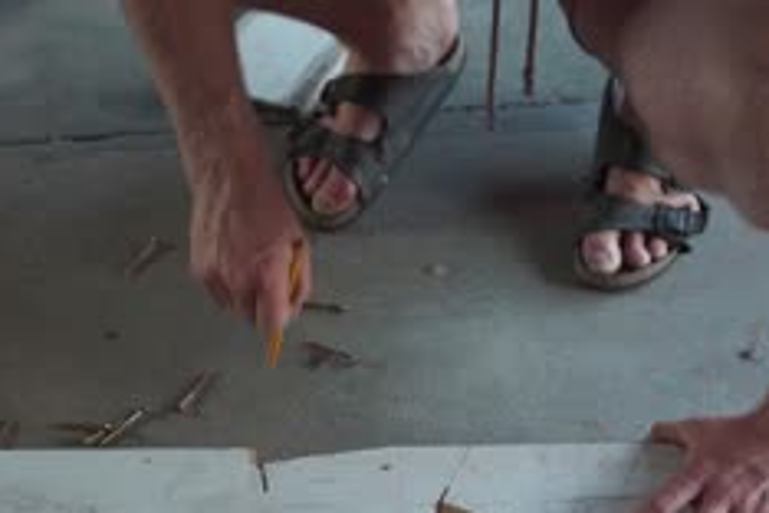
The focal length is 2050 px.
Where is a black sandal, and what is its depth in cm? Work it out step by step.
Position in the image: (632, 212)
Endpoints: (612, 80), (645, 281)
Apparent span = √((645 - 612)² + (281 - 80)²) = 204 px
Physical span ≈ 20.0 cm
Distance = focal length × physical span / apparent span = 2050 × 20.0 / 204 = 201.0 cm
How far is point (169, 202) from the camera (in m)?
2.117
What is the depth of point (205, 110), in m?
1.658
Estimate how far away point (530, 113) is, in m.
2.233
